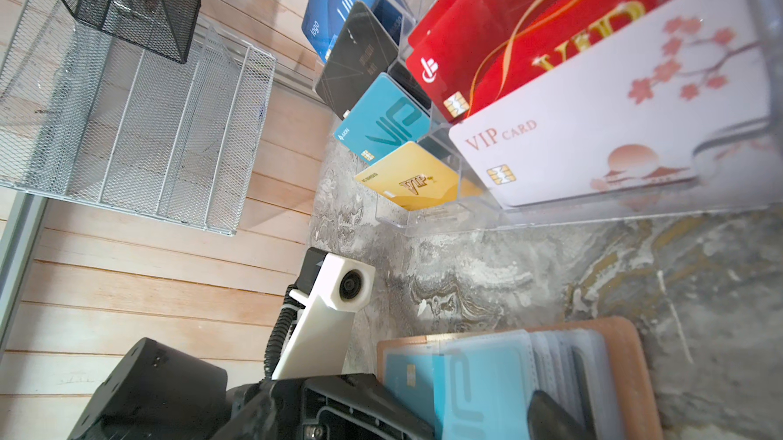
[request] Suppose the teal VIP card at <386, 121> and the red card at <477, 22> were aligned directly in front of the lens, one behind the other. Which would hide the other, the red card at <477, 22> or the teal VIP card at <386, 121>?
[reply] The red card.
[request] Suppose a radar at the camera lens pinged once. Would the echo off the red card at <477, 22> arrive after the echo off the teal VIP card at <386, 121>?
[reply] No.
